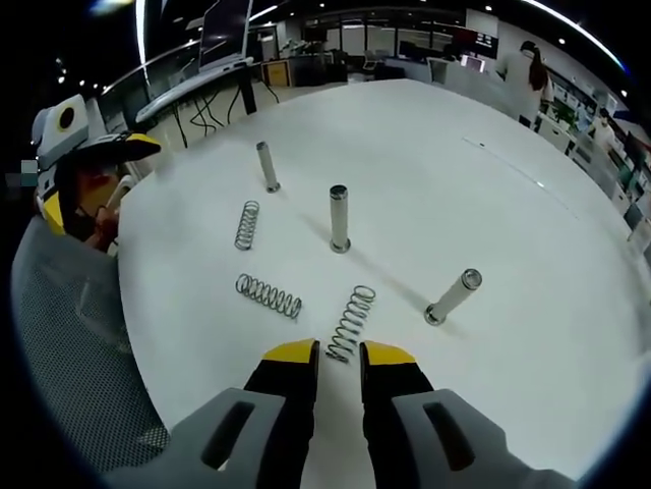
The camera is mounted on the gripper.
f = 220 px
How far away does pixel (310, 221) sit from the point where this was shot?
199 mm
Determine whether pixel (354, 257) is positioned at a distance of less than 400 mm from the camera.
yes
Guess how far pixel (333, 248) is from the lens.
178 mm
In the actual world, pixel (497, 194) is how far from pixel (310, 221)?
247 mm
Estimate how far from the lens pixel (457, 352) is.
121 mm
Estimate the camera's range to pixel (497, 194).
220 mm
